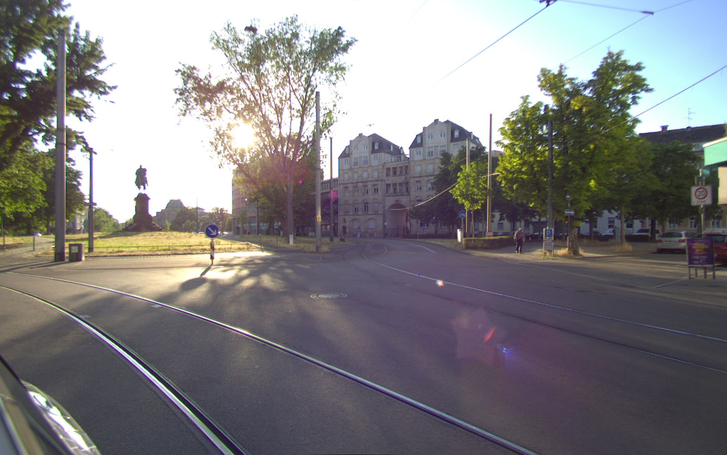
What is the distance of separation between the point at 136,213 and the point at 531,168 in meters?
57.7

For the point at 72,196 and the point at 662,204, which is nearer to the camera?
the point at 662,204

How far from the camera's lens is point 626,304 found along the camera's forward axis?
23.7ft

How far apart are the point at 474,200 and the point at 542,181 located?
7593 millimetres

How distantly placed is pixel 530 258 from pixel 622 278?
8708mm

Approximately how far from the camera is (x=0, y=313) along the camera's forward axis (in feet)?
22.1

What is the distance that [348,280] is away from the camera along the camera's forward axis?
418 inches

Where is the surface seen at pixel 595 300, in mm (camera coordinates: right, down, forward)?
(4708, 1435, 7493)

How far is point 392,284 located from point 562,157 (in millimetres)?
18063

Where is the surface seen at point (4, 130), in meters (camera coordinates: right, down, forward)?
(-24.59, -6.46, 26.27)

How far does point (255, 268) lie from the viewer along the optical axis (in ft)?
46.7

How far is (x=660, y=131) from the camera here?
217ft

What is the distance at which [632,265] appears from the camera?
15490 mm

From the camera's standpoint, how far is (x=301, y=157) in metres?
42.6

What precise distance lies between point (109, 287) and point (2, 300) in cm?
211

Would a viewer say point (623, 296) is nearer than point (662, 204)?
Yes

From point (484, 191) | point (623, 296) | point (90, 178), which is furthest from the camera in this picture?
point (484, 191)

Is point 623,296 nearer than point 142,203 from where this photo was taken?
Yes

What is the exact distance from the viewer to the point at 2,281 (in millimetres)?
11296

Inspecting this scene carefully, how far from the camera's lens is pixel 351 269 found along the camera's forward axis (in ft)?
46.6

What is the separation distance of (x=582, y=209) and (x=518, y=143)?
6.55 meters

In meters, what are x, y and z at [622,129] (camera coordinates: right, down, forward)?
(14.29, -5.04, 20.38)

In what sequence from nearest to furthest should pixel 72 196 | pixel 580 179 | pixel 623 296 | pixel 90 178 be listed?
pixel 623 296 → pixel 580 179 → pixel 90 178 → pixel 72 196
